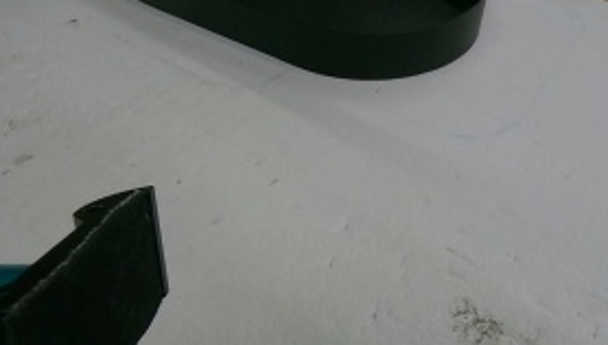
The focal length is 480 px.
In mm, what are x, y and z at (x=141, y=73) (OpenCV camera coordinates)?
(-97, -60, 293)

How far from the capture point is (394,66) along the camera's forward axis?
0.269 meters

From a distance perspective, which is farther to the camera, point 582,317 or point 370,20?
point 370,20

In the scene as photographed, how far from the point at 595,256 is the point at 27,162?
261 millimetres

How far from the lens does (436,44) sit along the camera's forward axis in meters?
0.267

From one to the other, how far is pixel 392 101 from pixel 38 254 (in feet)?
0.600

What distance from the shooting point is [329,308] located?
173 millimetres

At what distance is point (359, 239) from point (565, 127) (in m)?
0.129

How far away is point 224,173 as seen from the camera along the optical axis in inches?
8.92

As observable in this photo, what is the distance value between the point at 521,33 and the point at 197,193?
0.231 m

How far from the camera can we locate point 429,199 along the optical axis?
207 mm

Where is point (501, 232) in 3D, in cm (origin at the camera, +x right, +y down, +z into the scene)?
(8.2, 2.5, 19.2)

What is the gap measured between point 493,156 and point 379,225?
0.235 ft

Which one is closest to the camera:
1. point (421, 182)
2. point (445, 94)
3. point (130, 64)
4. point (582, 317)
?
point (582, 317)

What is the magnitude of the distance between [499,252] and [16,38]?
33.4cm

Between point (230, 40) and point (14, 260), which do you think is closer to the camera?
point (14, 260)

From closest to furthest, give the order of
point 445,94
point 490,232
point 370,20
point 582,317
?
point 582,317, point 490,232, point 445,94, point 370,20

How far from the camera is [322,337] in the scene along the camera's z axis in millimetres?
165

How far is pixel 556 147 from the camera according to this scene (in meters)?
0.226

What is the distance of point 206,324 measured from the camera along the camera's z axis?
17.2 cm

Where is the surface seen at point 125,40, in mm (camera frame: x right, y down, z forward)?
(-117, -87, 324)

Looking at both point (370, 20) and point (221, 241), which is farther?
point (370, 20)

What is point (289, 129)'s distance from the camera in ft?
0.812
